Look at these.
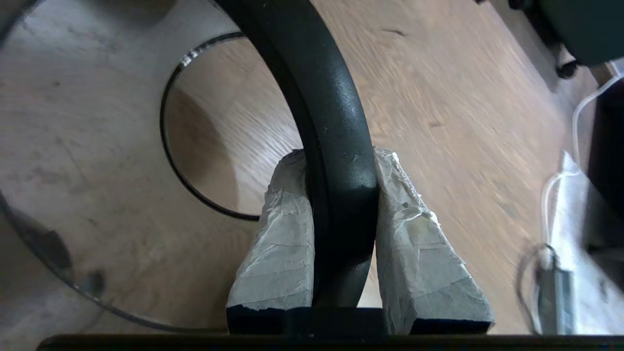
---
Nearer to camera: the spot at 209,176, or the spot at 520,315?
Looks like the spot at 209,176.
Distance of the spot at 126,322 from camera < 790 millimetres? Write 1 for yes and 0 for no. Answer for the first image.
1
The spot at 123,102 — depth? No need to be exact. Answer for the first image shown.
445 millimetres, roughly.
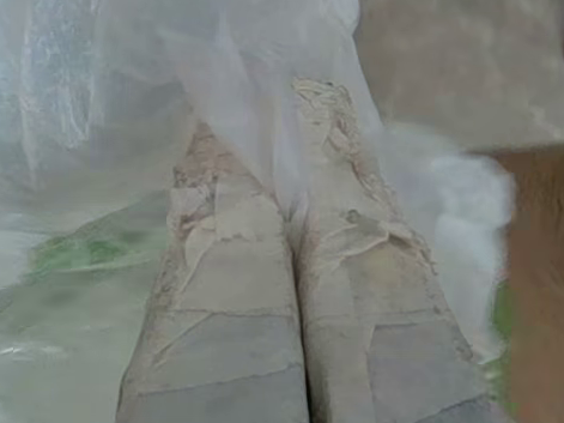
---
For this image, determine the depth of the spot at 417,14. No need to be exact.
Looks like 947 millimetres.
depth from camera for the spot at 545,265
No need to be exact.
I'd say 813 millimetres.
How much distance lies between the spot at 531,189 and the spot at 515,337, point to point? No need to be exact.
Estimated: 164 millimetres.
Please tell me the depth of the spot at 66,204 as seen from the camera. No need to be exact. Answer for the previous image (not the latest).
The depth is 396 millimetres.
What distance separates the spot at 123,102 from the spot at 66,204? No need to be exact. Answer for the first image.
154 millimetres
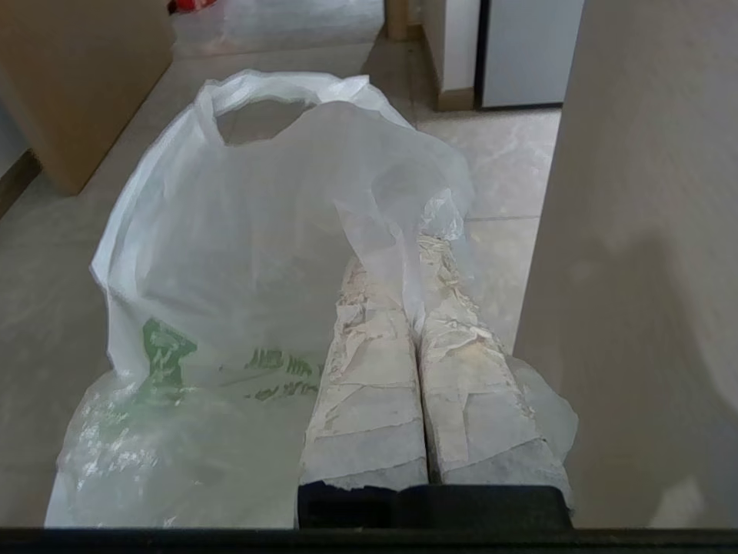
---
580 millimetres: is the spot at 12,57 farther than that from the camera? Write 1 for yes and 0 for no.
1
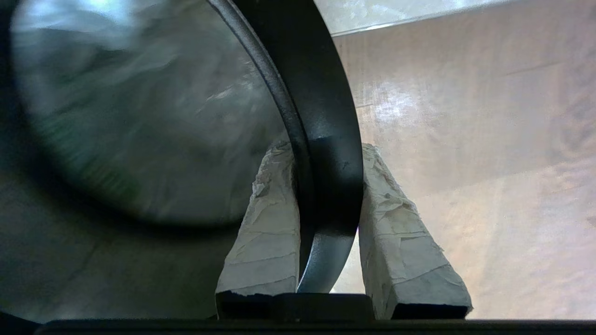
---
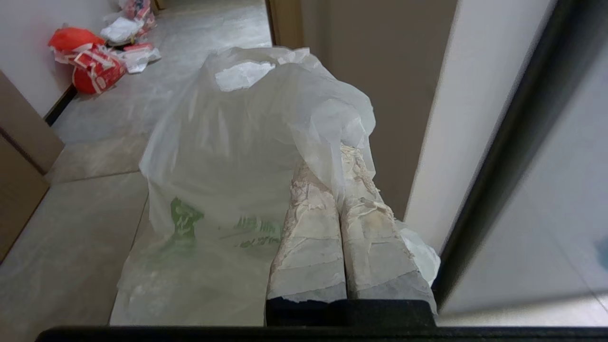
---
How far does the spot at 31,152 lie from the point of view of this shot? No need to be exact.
Depth: 1104 millimetres.
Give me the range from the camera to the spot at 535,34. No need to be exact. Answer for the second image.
That's 936 millimetres.
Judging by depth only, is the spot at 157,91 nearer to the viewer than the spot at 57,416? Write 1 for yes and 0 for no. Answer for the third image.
0
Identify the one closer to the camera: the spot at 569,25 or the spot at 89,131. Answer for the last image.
That's the spot at 569,25.
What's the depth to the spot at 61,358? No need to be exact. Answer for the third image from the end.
I'd say 1007 millimetres.
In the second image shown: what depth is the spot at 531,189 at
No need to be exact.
The depth is 848 millimetres.
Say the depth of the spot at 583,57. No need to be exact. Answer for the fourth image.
599 millimetres, roughly.
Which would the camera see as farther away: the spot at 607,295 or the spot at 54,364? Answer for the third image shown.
the spot at 54,364
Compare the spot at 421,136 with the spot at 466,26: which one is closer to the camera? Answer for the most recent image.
The spot at 466,26.
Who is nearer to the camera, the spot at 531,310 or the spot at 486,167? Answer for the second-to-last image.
Pretty sure it's the spot at 486,167.
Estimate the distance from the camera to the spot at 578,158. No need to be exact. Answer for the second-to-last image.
Approximately 677 millimetres.
